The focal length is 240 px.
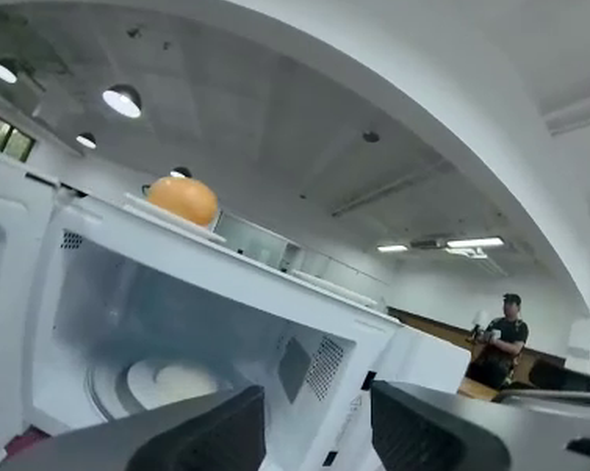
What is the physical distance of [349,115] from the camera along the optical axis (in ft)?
8.95

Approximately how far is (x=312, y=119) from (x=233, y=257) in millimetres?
3310

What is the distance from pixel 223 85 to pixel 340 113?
1659 millimetres

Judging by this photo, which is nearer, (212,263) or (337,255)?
(212,263)

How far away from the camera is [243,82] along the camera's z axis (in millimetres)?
2863

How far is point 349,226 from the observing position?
17.808 feet

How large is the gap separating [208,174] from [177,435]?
5.34 meters

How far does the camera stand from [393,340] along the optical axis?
213mm

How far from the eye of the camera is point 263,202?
5.08m

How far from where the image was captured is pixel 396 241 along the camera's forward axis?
16.575 ft

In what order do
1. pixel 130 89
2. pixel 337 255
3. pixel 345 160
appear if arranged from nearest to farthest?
pixel 130 89, pixel 345 160, pixel 337 255

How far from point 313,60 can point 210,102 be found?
2900 mm

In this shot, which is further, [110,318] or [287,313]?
[110,318]

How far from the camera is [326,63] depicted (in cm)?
115.6

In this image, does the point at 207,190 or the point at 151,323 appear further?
the point at 151,323

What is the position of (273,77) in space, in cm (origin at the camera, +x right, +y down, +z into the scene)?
(-28.2, -191.3, 264.2)

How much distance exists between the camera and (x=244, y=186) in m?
5.04

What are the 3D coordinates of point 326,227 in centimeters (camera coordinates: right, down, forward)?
(70.6, -18.3, 533.3)

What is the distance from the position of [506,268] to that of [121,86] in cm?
659.2

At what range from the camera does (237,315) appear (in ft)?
1.36

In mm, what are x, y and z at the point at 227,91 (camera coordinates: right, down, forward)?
(-958, -2046, 3109)

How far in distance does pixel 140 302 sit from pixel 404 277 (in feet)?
20.26

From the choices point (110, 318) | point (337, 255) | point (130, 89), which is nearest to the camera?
point (110, 318)
